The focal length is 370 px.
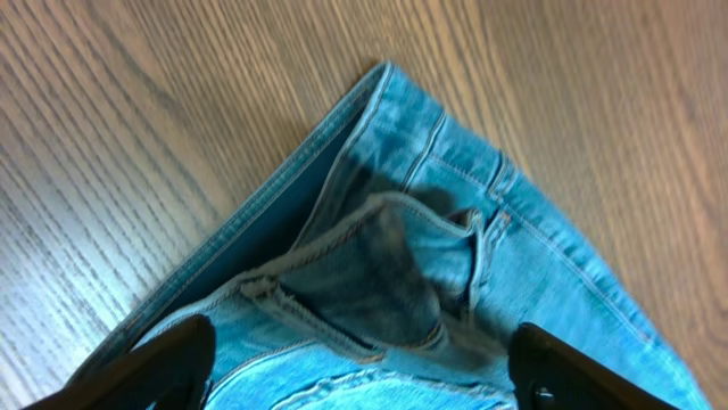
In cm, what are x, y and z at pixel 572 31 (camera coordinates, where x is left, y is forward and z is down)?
(-12.0, 21.2, -10.1)

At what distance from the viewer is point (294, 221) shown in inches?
7.62

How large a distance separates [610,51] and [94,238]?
0.300 meters

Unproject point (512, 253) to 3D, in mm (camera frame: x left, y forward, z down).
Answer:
(-85, 214, 27)

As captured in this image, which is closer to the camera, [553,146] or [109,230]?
[109,230]

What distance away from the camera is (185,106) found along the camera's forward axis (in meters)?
0.176

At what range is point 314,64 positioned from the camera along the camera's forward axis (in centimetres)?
18.5

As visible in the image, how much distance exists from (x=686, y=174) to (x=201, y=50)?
1.009ft

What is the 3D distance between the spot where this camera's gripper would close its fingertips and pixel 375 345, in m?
0.099

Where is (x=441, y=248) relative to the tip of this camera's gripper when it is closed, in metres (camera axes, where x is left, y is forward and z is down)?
(-0.042, 0.104, -0.011)

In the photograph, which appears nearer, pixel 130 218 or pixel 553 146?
pixel 130 218

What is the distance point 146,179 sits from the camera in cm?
17.7

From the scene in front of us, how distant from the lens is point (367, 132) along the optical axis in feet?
0.632

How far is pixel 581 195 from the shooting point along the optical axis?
231 mm

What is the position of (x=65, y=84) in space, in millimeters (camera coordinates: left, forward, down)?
(134, 164, -54)

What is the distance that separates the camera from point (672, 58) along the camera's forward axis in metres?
0.229

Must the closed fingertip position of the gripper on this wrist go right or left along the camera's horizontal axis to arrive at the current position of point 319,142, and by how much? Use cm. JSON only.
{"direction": "left", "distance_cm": 2.3}

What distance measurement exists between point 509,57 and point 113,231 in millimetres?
226

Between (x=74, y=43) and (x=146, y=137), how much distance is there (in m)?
0.048

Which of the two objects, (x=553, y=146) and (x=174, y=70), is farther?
(x=553, y=146)

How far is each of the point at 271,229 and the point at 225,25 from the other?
0.101m

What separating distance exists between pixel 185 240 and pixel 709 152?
0.333 metres

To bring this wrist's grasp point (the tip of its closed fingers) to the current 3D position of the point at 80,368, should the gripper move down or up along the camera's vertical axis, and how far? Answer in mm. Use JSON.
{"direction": "down", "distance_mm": 47}

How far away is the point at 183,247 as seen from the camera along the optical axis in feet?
0.608

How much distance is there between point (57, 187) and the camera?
0.556ft
